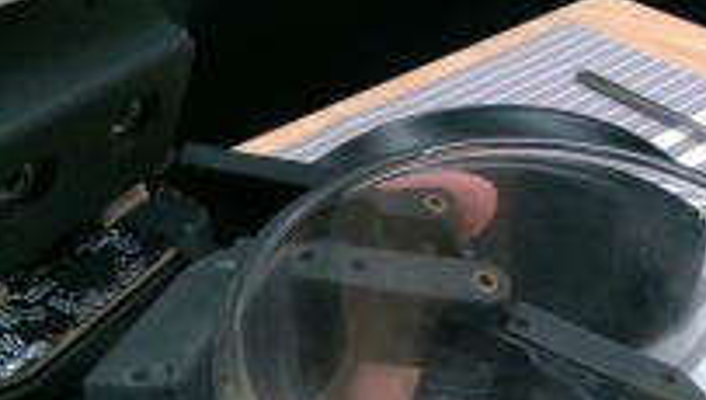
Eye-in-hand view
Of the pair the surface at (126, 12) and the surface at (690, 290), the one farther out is the surface at (126, 12).
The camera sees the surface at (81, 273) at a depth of 0.121 meters.
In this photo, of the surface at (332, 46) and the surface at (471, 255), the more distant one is the surface at (332, 46).
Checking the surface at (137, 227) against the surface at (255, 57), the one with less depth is the surface at (137, 227).
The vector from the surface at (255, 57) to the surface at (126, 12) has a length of 1.155 meters.
